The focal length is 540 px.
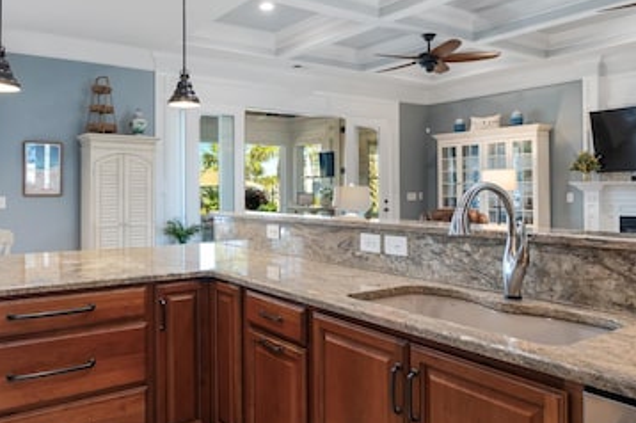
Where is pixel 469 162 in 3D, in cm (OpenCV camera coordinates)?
(216, -73, 808)

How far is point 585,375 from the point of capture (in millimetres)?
1250

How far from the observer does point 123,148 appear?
5.38m

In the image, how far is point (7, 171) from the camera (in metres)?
5.01

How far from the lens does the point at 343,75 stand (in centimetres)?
765

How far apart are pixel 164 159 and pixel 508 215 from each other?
15.6ft

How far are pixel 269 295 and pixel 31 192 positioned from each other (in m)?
3.97

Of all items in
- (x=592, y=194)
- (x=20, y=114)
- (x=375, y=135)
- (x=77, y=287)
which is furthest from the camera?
(x=375, y=135)

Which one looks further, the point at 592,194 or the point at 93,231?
the point at 592,194

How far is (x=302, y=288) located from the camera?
6.88 ft

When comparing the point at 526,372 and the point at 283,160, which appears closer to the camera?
the point at 526,372

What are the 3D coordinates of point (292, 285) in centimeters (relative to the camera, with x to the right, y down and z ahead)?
(-11, 28, 217)

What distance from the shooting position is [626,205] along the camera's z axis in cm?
663

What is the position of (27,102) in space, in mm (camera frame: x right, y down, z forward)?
(-2864, -1076, 5049)

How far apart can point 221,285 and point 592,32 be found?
592 cm

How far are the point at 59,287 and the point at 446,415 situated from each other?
1500mm

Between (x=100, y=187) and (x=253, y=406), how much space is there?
3643 mm

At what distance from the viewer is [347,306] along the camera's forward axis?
1.83 metres

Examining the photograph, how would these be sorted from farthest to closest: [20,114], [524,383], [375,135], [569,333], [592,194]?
[375,135]
[592,194]
[20,114]
[569,333]
[524,383]

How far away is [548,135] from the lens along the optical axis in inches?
290

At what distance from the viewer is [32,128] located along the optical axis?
510cm

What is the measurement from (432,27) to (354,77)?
2.14 metres
